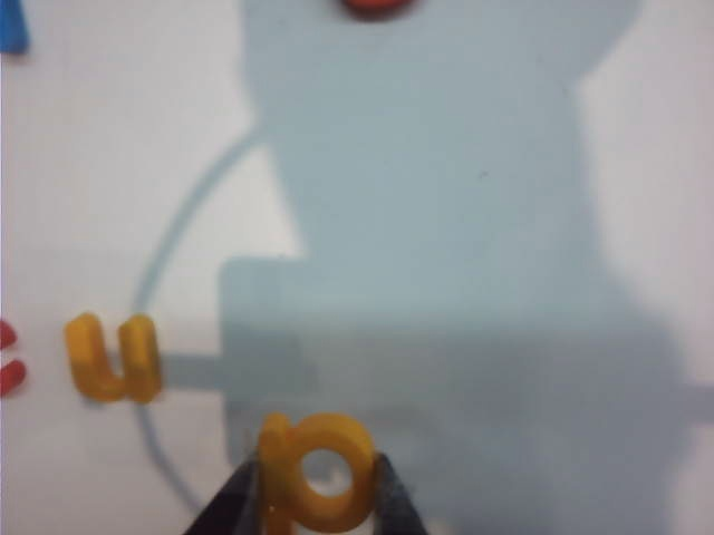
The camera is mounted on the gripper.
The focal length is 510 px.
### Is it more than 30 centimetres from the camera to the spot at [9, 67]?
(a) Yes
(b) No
(b)

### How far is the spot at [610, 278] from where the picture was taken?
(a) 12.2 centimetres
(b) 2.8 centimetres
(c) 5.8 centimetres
(a)

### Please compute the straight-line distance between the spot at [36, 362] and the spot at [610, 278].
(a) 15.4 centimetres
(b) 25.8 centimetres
(a)

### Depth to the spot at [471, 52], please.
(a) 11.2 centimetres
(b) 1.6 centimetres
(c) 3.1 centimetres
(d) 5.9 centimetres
(a)

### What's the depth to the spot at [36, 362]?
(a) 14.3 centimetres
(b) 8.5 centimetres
(a)

